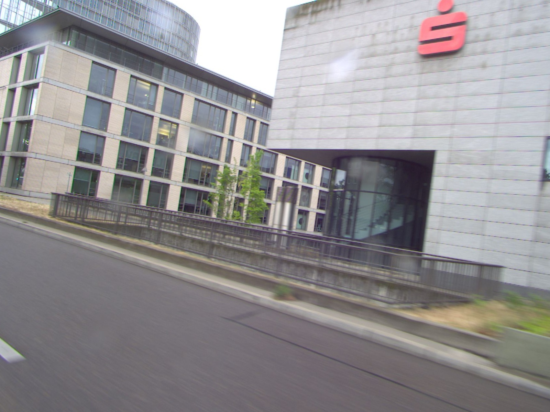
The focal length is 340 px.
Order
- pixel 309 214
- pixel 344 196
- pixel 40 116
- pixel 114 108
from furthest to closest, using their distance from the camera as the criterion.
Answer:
pixel 309 214
pixel 114 108
pixel 40 116
pixel 344 196

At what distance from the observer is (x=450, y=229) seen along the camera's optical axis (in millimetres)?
12550

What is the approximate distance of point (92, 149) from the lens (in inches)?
1522

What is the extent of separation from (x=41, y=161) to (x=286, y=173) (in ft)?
99.6

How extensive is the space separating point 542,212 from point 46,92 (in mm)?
41736

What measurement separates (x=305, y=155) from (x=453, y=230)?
846 cm

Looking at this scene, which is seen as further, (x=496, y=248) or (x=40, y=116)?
(x=40, y=116)

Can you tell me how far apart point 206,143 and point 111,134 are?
11.1 m

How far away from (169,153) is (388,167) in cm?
3175

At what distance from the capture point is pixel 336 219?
16865 mm

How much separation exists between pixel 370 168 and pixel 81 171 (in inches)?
1300

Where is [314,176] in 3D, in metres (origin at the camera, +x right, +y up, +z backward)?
(6.50, 4.67, -55.31)

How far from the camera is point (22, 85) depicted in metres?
38.4

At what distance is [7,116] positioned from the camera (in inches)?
1597

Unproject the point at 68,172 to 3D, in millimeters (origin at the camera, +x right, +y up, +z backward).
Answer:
(-21303, 3355, -36914)

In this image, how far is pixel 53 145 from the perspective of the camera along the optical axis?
36.1 metres

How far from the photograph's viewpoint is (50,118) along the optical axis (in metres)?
35.9

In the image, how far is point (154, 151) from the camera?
136 ft

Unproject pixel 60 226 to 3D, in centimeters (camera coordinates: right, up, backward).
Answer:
(-647, -60, -1074)

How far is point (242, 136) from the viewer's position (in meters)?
47.7

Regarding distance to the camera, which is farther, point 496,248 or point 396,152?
point 396,152

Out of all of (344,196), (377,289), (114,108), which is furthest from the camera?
(114,108)
